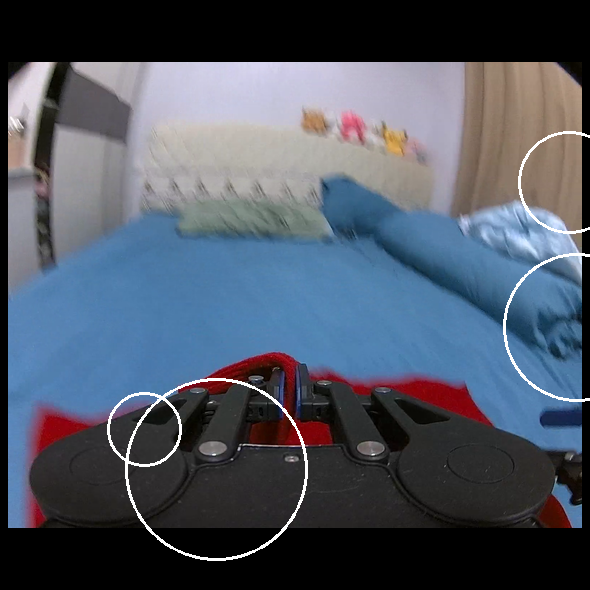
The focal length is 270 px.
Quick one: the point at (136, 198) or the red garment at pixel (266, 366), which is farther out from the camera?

Farther: the point at (136, 198)

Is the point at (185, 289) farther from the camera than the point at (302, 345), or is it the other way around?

The farther one is the point at (185, 289).

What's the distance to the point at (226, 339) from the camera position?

Roughly 0.389 metres from the viewpoint.

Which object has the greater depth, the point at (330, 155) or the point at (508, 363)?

That would be the point at (330, 155).

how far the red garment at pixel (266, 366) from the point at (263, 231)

Straight line: 0.964 metres.

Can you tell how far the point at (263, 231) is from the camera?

About 1.036 metres from the camera.

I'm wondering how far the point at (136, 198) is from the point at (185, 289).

Approximately 1.172 metres.

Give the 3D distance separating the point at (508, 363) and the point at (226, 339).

Roughly 0.544 metres.

